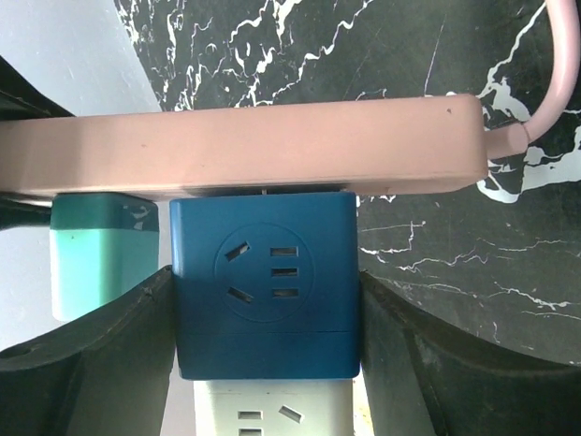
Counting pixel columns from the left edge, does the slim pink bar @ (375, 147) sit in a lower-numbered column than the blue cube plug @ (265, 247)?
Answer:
no
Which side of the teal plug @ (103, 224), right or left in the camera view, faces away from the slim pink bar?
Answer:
left
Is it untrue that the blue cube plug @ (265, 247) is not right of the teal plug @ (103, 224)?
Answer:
yes
